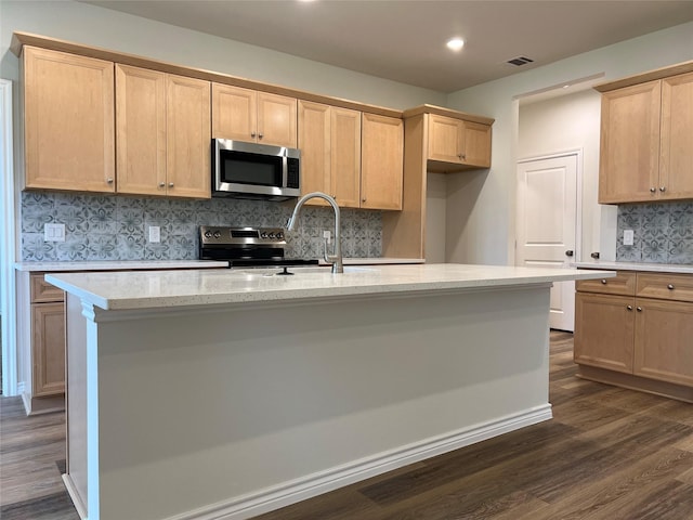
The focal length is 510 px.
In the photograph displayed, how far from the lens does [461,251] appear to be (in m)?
5.40

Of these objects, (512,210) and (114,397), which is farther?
(512,210)

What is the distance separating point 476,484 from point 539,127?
15.9ft

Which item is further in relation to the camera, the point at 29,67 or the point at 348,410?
the point at 29,67

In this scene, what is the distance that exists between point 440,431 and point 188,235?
2.47 meters

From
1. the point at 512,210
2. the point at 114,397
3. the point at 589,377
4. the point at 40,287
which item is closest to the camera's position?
the point at 114,397

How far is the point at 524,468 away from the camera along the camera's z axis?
225 cm

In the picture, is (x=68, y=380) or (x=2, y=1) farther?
(x=2, y=1)

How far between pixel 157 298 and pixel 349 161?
10.7 ft

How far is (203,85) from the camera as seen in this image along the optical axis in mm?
3656

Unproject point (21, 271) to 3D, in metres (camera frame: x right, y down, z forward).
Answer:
(-1.98, 0.07, 3.10)

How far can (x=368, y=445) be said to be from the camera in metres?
2.17

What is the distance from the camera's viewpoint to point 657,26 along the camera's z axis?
3.72 m

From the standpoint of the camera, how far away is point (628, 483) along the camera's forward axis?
213cm

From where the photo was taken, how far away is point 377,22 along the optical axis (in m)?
3.69

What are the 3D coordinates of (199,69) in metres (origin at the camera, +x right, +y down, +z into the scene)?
(-1.03, -1.33, 3.57)

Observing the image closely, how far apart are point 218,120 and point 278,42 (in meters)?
0.91

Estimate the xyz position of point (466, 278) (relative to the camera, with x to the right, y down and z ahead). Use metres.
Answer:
(0.48, 0.08, 2.06)

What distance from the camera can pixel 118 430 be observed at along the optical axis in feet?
5.13

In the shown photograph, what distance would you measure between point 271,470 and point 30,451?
134 cm

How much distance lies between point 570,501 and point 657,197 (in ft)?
8.18

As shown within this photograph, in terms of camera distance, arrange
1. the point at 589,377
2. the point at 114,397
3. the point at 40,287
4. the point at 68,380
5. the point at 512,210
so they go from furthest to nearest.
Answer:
the point at 512,210, the point at 589,377, the point at 40,287, the point at 68,380, the point at 114,397

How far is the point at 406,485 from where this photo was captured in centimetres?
208
